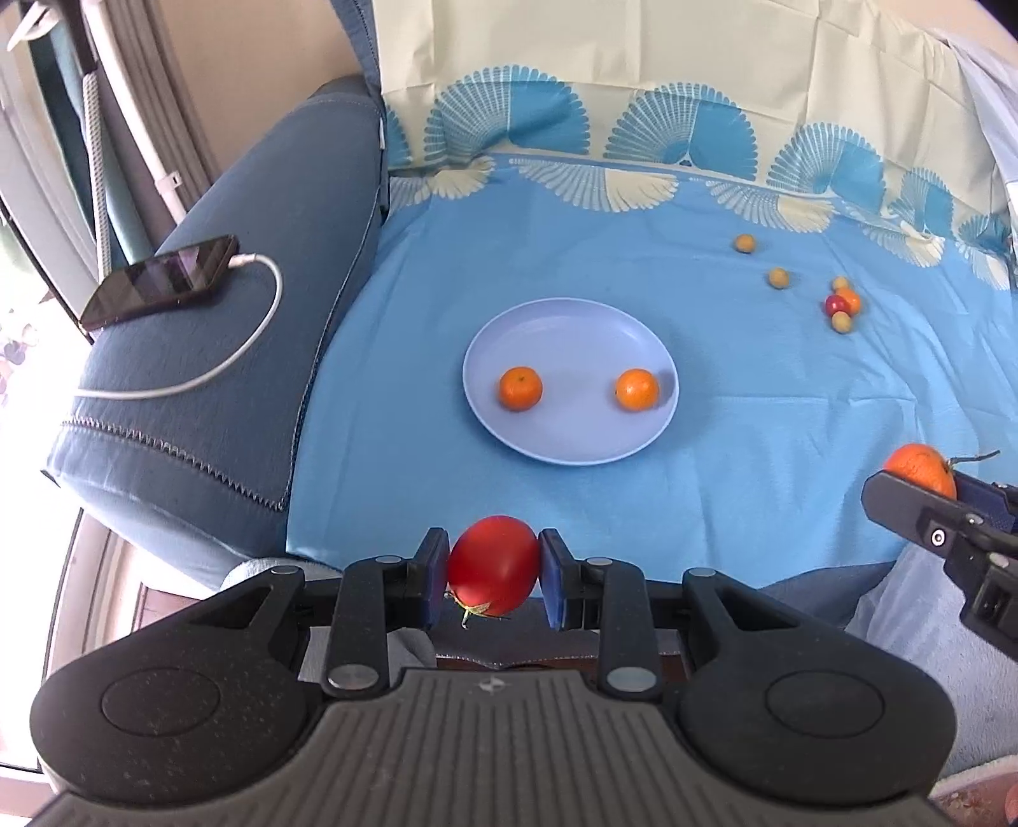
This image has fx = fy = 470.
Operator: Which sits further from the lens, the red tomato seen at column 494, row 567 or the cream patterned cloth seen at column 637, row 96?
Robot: The cream patterned cloth sits farther back.
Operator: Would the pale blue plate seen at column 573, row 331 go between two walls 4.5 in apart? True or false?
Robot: False.
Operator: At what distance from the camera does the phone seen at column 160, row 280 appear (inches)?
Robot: 12.1 in.
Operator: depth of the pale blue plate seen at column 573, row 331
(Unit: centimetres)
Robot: 46.6 cm from the camera.
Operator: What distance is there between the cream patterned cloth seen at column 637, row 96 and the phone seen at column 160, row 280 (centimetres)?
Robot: Around 67.8 cm.
